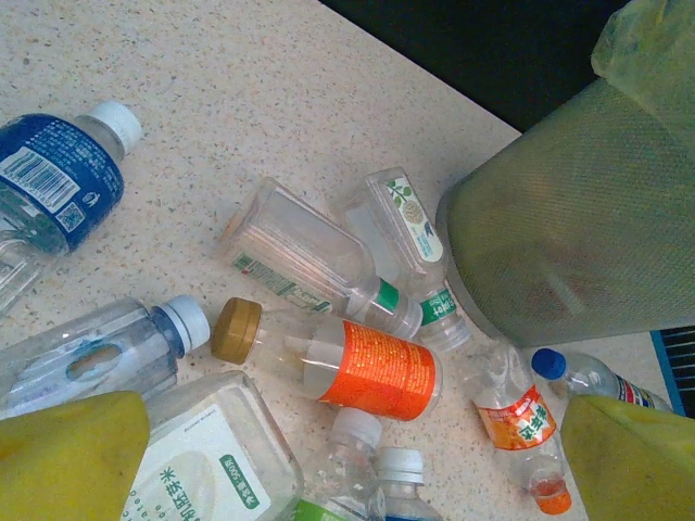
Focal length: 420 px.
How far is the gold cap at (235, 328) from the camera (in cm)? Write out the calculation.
Real size ≈ 3.8 cm
Opposite edges: (225, 360), (245, 300)
Size in pixels = sqrt((245 - 225)^2 + (360 - 300)^2) = 63 px
Distance from the camera = focal length * real size / size in pixels = 420 * 3.8 / 63 = 25.3 cm
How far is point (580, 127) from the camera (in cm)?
33.8
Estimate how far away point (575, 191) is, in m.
0.333
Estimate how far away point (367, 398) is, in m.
0.278
